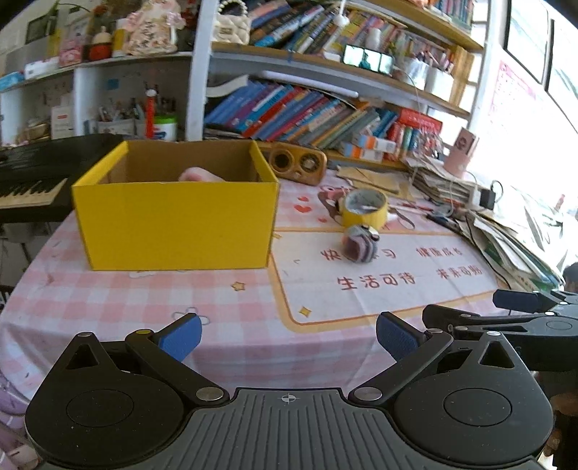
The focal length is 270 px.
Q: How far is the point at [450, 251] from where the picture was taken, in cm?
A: 49.0 cm, roughly.
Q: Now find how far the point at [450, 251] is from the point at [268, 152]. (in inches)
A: Roughly 21.6 in in a straight line.
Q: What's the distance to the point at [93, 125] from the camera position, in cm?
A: Somewhere near 65.2 cm.
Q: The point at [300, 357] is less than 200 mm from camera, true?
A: nope
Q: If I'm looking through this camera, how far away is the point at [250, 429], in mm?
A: About 48 mm.
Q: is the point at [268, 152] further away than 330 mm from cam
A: yep
